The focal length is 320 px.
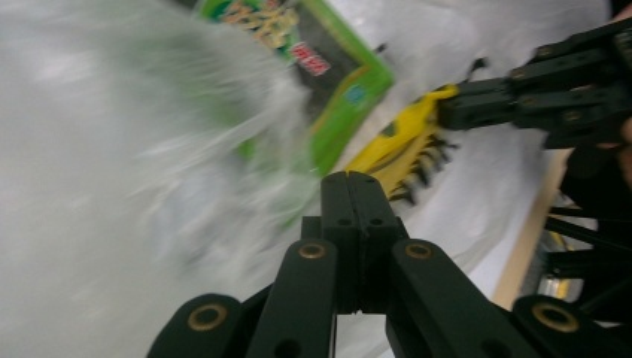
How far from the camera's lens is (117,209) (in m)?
0.13

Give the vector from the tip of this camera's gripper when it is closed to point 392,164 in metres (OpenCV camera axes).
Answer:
(0.034, -0.016, 0.069)

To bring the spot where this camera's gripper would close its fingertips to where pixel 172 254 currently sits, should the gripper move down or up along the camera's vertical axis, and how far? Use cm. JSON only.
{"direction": "down", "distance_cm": 2.3}

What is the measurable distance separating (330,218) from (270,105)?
0.09 meters

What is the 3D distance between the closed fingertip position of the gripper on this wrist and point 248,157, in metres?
0.06

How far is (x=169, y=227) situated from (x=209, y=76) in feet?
0.24

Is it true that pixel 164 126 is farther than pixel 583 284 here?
No

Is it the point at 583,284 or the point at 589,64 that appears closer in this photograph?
the point at 589,64

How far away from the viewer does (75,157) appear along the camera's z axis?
12.7 centimetres

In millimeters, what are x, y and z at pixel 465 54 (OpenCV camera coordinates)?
(129, -107, 277)

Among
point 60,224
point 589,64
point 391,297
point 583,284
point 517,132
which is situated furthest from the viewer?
point 583,284

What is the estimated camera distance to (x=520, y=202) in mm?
254

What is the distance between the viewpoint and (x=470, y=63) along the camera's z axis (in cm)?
27.6

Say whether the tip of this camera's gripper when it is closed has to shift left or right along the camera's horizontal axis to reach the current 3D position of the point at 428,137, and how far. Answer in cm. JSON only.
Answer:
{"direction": "right", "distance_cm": 6.1}

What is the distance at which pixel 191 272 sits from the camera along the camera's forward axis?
134 mm

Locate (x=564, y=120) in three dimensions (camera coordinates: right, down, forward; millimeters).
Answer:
(134, -32, 174)

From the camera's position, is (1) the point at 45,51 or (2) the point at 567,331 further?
(1) the point at 45,51

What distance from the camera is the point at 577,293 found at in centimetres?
116.4

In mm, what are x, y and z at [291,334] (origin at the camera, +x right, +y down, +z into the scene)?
(-4, 24, 50)

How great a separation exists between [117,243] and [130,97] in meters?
0.06

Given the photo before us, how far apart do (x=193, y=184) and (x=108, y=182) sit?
0.03 meters

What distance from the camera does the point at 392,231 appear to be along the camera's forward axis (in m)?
0.08

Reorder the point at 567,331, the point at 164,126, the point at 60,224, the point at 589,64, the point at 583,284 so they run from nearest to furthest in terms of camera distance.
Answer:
1. the point at 567,331
2. the point at 60,224
3. the point at 164,126
4. the point at 589,64
5. the point at 583,284

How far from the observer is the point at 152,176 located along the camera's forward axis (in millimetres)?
137

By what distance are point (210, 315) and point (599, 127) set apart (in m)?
0.21

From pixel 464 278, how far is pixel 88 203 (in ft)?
0.44

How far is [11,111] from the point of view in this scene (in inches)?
4.79
